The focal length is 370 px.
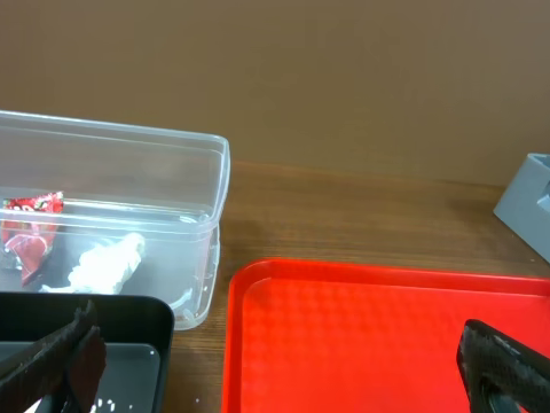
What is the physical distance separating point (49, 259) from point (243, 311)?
165 mm

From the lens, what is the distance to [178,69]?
541 millimetres

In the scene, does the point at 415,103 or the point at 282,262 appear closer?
the point at 282,262

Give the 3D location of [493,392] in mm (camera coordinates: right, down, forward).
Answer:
(48, 41, 80)

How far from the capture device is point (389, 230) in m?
0.486

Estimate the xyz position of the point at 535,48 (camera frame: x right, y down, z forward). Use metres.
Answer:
(0.400, -0.242, 0.558)

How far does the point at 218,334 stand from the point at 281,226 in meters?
0.182

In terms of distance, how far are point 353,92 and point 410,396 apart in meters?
0.438

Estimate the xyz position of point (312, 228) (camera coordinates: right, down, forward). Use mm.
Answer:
(47, 28, 463)

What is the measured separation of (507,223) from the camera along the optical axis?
541mm

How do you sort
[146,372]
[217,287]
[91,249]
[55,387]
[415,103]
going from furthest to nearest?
1. [415,103]
2. [217,287]
3. [91,249]
4. [146,372]
5. [55,387]

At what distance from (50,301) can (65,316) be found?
15 mm

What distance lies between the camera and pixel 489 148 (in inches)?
25.15

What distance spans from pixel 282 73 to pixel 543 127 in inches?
18.16

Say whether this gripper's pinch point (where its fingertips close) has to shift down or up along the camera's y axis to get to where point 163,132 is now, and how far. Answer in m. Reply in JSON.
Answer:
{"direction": "up", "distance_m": 0.112}

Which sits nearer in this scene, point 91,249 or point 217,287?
point 91,249

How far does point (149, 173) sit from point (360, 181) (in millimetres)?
334

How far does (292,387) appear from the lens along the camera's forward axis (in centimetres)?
26.9

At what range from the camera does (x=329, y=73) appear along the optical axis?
558 mm

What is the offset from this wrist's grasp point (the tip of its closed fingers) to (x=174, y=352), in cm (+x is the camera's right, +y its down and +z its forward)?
(-7.7, 7.7, 18.8)

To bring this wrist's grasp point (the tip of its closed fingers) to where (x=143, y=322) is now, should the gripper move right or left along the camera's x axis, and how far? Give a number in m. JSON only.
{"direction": "left", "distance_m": 0.098}

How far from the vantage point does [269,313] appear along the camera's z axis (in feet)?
1.075

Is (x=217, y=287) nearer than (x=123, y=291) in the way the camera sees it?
No

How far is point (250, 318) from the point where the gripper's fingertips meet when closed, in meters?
0.235

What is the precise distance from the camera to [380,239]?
46.4 cm

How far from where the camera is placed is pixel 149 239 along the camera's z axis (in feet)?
0.935

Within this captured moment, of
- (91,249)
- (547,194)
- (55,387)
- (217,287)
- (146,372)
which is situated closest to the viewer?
(55,387)
